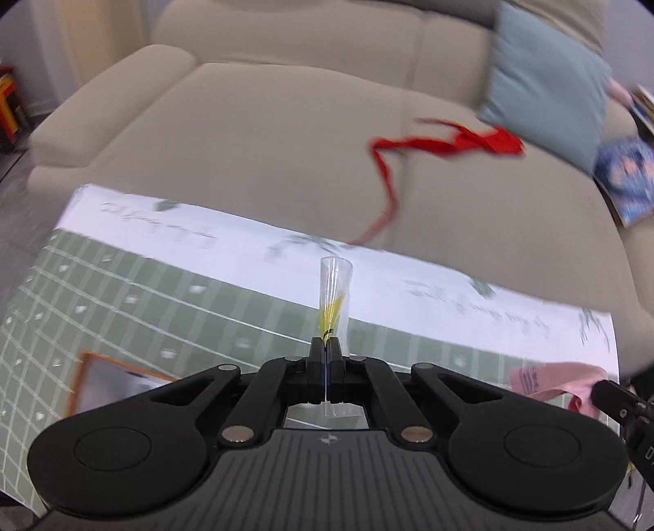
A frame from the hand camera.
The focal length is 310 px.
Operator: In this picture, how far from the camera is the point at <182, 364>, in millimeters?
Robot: 336 millimeters
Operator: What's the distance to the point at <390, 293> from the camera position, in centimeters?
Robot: 41.4 centimeters
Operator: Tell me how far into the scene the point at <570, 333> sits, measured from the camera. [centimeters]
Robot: 40.2 centimeters
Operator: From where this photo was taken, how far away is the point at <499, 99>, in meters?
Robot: 0.625 meters
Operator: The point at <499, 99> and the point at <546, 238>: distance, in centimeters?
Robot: 41.7 centimeters
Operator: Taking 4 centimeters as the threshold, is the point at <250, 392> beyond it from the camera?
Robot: yes
